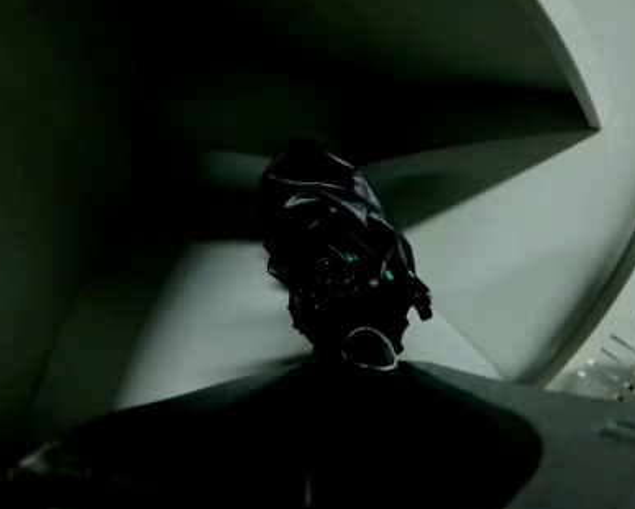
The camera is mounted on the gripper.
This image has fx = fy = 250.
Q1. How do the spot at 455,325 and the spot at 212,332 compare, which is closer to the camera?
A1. the spot at 212,332

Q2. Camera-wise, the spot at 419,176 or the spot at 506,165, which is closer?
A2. the spot at 506,165

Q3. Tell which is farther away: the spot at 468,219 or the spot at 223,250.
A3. the spot at 223,250

